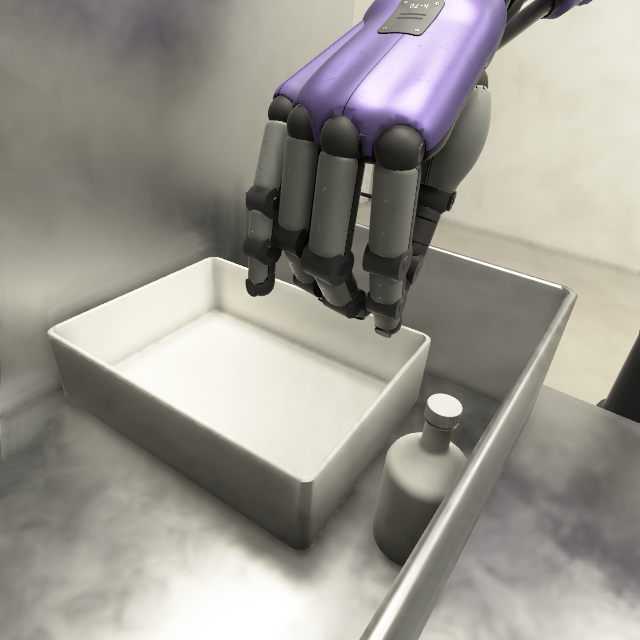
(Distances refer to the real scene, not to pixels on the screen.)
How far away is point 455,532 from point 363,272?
56.1 cm

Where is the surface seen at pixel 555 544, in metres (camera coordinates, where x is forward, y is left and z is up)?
(0.603, -0.300, -0.286)

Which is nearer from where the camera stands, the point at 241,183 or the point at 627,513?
the point at 627,513

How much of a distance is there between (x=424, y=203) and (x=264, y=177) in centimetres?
12.9

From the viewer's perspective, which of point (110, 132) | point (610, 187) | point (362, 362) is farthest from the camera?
point (610, 187)

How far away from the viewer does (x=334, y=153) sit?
0.966ft

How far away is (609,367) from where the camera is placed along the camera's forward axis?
8.036 feet

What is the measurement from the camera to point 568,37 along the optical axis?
125.04 inches

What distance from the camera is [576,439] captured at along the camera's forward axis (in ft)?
2.51

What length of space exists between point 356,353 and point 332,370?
5.5 cm

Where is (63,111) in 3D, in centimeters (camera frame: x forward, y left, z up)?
(64.2, 34.7, 28.2)

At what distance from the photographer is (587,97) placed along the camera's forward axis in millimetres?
3245

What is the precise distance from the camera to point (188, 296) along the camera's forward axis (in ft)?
3.07

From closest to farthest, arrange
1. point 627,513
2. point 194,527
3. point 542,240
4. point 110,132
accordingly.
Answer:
point 194,527, point 627,513, point 110,132, point 542,240

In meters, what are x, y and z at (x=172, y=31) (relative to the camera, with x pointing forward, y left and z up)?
(0.728, 0.227, 0.443)

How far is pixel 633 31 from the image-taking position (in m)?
2.97

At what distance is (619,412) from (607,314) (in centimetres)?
208.7

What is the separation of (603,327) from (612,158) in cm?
132.3

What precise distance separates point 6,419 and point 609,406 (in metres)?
1.29

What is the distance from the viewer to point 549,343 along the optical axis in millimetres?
563

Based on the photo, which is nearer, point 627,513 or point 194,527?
point 194,527

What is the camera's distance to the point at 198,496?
2.065 feet

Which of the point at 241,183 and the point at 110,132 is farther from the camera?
the point at 241,183
